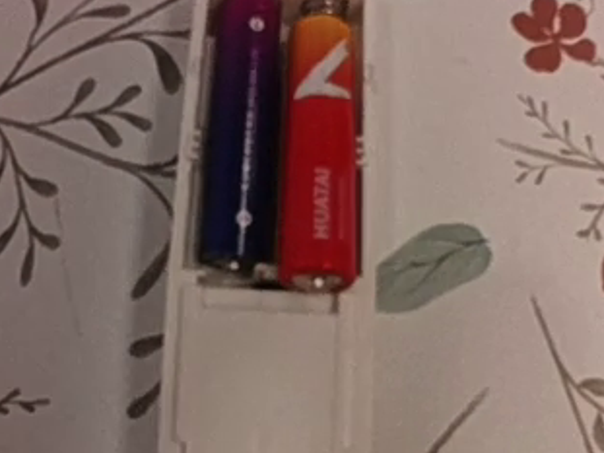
which one is more distant the surface at (127, 92) or the batteries at (280, 135)
Answer:
surface at (127, 92)
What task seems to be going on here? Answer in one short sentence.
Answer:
Batteries seem to be being put into or taken out of a white device.
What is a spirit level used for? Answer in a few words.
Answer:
Checking whether a surface is level
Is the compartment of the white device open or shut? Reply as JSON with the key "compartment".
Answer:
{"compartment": "open"}
What's the distance between the batteries at (280, 135) and the surface at (445, 183) in millimetres? Just the number.
Answer:
36
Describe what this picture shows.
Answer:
A white plastic device with two batteries, one purple and blue and the other red and orange, lies on a pale surface patterned with leaves and flowers.
the depth at the surface at (121, 20) in millimetres? Just the number.
Answer:
123
